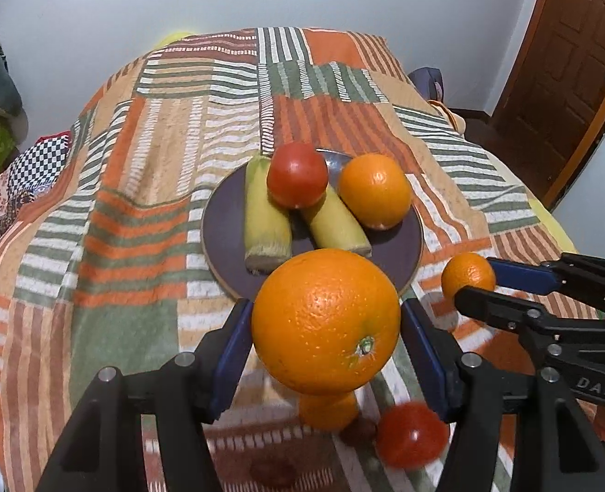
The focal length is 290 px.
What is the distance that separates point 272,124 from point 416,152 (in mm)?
191

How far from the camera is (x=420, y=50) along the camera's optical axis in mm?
1235

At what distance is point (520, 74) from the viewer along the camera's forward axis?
1290 mm

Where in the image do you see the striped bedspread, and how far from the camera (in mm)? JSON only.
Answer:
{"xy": [144, 154], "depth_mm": 281}

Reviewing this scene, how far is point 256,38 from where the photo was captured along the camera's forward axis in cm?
45.9

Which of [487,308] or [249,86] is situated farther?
[249,86]

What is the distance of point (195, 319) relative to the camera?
0.201 m

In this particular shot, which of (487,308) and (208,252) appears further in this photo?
(208,252)

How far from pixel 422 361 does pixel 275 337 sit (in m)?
0.052

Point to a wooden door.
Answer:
(574, 48)

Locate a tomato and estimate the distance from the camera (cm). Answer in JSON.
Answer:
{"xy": [411, 435], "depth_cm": 12.3}

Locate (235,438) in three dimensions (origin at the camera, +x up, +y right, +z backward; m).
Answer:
(-0.123, -0.046, -0.149)

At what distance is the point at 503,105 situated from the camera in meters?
1.547

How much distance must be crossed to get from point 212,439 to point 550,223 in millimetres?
471

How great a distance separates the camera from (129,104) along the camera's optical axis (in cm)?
30.3

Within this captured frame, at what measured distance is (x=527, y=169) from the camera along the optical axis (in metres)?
1.488

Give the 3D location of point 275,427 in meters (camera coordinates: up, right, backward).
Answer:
(-0.116, -0.020, -0.155)

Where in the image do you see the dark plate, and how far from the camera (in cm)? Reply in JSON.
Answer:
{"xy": [225, 219], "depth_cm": 24.2}

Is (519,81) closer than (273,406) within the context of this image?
No

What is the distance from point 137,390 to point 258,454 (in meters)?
0.117

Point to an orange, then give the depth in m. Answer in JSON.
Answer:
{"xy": [375, 190], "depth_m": 0.217}

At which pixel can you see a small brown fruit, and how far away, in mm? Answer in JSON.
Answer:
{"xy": [361, 431], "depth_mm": 141}

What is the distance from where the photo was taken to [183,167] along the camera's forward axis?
0.307m
